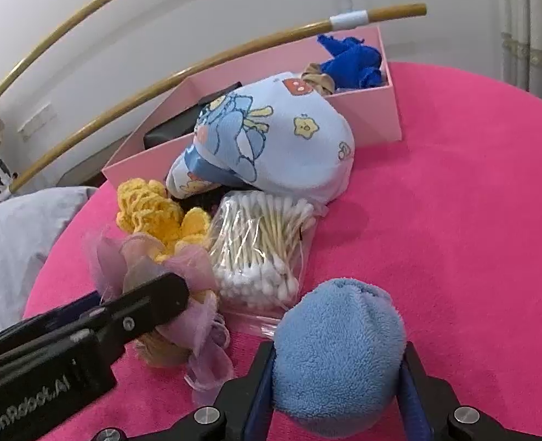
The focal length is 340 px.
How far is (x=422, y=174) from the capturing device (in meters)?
0.204

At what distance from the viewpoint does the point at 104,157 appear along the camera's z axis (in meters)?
1.540

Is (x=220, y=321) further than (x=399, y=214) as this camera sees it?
No

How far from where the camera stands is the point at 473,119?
0.232 meters

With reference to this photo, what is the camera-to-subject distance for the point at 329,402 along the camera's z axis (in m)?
0.083

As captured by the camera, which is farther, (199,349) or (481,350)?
(199,349)

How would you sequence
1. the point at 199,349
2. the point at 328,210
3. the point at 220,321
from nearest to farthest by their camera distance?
the point at 199,349 → the point at 220,321 → the point at 328,210

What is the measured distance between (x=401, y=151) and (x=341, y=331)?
178 millimetres

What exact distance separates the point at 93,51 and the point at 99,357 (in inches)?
66.65

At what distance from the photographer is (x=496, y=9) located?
3.627ft

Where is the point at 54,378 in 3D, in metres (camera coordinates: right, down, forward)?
(-0.085, 0.053, 0.098)

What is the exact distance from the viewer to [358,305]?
0.095 m

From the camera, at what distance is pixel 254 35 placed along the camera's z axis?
132.7 centimetres

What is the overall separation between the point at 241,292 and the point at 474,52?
1.717 m

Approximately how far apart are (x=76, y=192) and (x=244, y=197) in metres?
0.626

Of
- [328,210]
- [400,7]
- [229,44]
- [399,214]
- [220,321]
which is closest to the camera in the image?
[220,321]

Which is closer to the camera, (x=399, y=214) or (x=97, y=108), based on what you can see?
(x=399, y=214)

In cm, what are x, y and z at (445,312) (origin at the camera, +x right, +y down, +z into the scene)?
(7.7, 4.0, 13.2)

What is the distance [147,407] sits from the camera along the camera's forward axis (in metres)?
0.155

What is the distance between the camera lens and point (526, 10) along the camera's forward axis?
81.4cm

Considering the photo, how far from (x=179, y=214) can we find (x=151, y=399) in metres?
0.125

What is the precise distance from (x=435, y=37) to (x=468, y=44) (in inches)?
7.00

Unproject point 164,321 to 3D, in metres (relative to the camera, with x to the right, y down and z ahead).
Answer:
(-0.047, 0.041, 0.137)
